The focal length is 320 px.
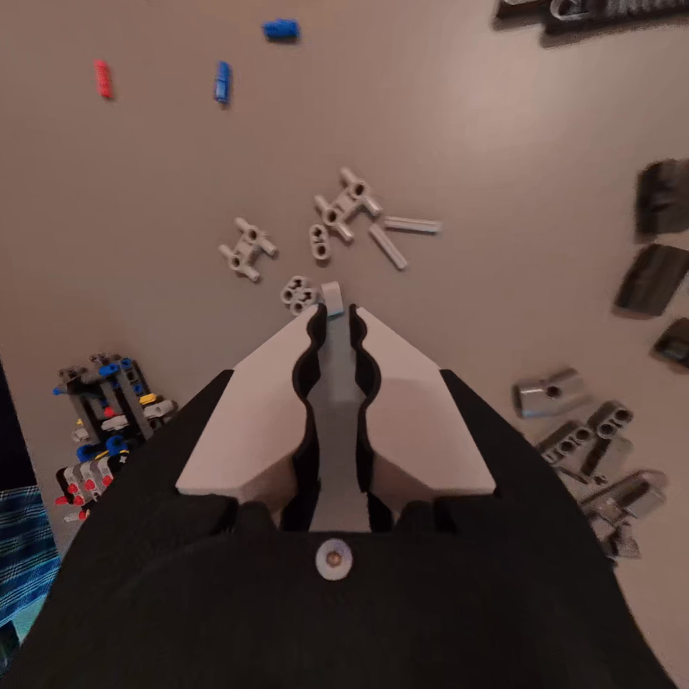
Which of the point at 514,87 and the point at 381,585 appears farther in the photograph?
the point at 514,87

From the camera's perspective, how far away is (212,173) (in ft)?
0.515

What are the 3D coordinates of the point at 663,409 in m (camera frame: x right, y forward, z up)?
(0.130, 0.133, -0.026)

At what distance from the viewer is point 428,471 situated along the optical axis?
0.222 feet

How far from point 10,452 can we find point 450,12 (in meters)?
0.391

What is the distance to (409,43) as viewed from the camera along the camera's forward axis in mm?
126

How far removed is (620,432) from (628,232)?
0.267ft

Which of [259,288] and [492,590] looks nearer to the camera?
[492,590]

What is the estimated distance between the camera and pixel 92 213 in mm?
179

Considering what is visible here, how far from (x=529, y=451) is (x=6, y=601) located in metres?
0.369

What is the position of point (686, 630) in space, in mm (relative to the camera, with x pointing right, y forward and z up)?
(156, 151, -130)

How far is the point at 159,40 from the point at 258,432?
195 millimetres

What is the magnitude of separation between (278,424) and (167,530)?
29 millimetres

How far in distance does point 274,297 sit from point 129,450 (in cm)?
12.4

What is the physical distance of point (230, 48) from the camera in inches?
5.59

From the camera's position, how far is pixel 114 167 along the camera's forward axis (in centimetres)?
16.9

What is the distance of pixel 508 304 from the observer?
13.9 cm

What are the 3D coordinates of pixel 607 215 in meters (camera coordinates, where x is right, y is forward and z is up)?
(0.101, 0.123, 0.050)

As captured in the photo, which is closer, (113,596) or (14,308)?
(113,596)

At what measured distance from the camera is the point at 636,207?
0.396 feet

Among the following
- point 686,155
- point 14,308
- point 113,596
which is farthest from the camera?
point 14,308

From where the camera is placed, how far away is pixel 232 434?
0.243 feet

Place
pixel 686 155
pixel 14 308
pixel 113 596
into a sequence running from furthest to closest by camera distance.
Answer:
1. pixel 14 308
2. pixel 686 155
3. pixel 113 596
